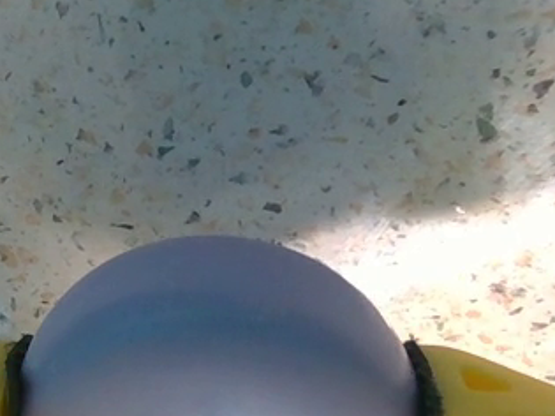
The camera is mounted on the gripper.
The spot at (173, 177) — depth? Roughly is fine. 11 centimeters
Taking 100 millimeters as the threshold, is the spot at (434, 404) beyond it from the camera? no
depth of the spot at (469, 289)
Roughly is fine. 12 centimeters
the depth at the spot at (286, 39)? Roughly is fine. 10 centimeters
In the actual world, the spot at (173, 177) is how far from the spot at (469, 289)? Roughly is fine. 5 centimeters
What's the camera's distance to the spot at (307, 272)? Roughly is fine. 9 centimeters
